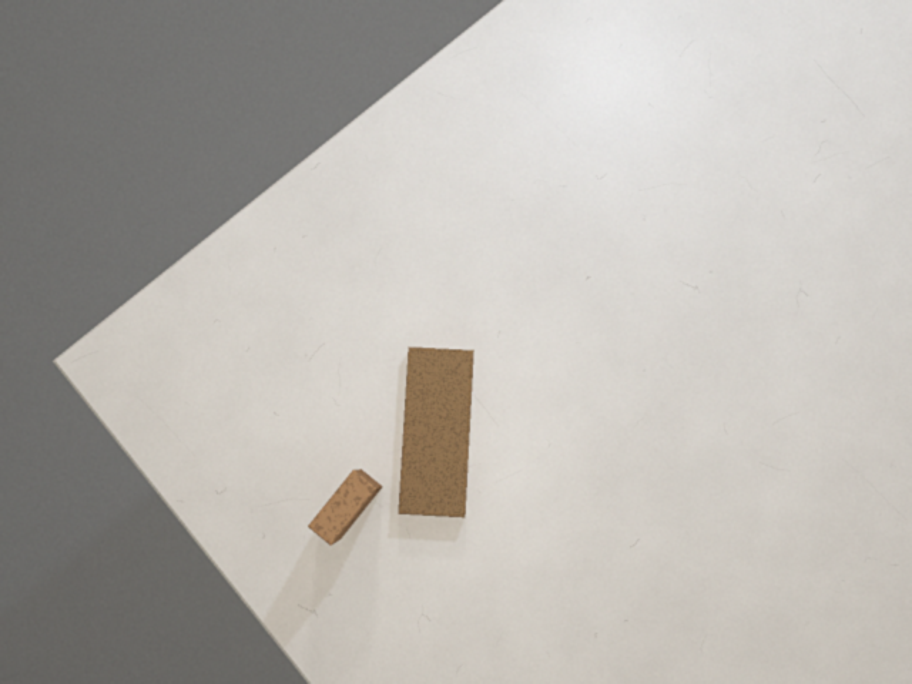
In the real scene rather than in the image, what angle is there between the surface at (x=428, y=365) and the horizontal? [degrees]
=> 0 degrees
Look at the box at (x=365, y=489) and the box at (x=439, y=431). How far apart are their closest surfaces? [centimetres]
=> 1.1 cm
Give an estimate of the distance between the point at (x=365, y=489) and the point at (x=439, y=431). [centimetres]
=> 6.7 cm
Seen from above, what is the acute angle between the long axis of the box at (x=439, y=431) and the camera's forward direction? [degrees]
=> 3 degrees
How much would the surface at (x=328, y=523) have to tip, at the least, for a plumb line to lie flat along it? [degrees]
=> 90 degrees
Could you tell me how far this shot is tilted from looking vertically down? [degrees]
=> 7 degrees
